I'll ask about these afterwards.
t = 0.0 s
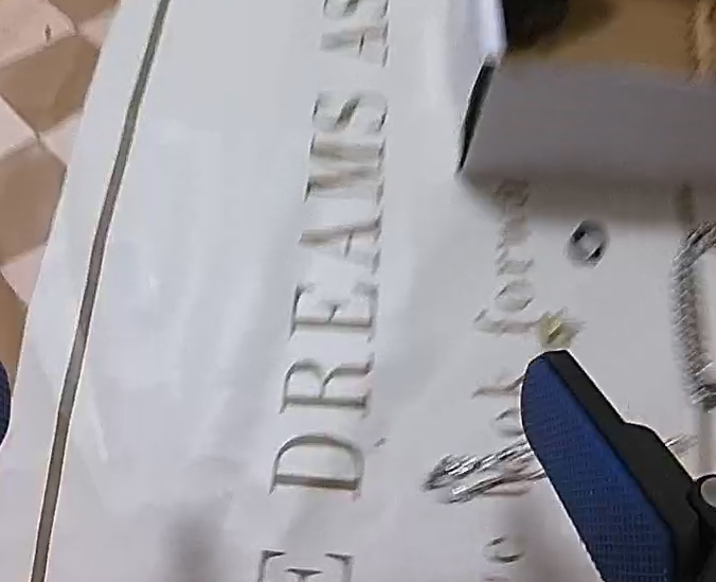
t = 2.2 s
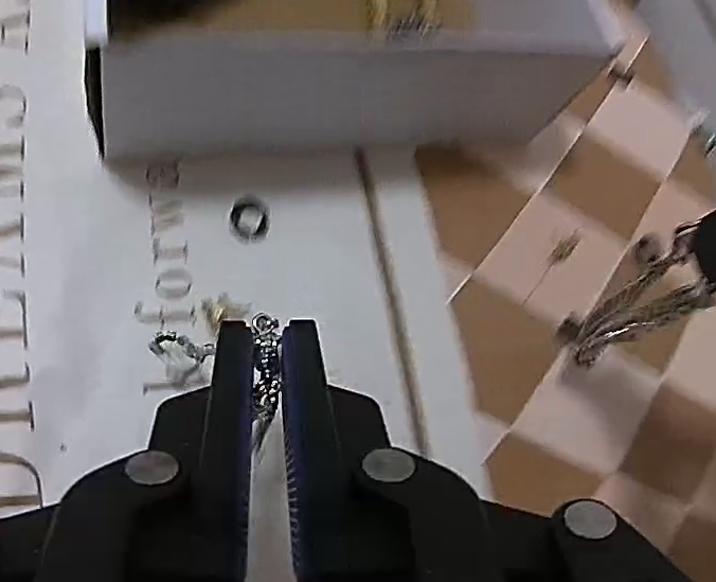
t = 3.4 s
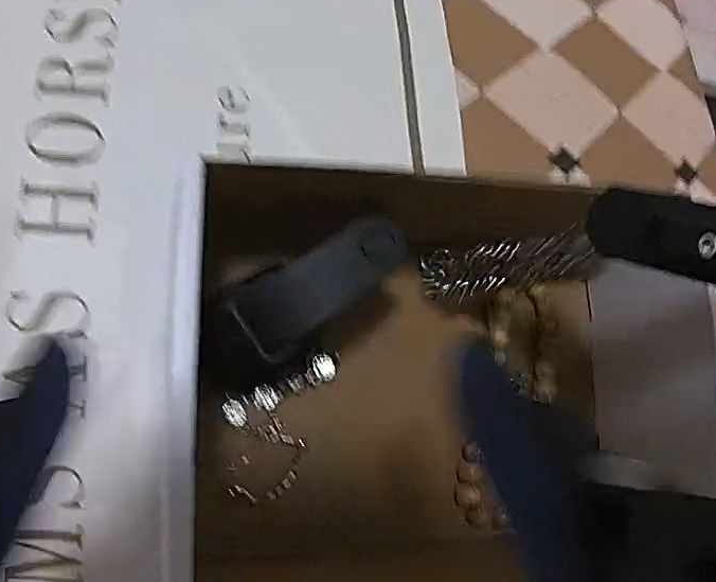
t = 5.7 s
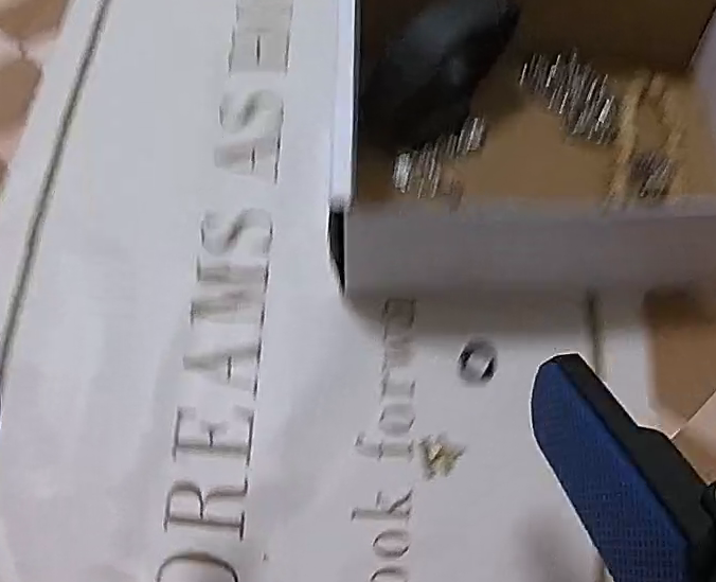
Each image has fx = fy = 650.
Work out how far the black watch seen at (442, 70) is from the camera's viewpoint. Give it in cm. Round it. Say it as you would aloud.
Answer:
twenty-three centimetres
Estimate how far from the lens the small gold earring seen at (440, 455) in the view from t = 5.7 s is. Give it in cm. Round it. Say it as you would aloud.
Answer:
twenty-two centimetres
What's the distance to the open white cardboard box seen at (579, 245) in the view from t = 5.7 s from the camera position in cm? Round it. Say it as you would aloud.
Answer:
twenty centimetres
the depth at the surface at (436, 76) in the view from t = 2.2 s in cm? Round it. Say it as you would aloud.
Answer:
twenty centimetres
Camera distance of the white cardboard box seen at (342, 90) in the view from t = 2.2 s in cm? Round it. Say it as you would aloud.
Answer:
twenty centimetres
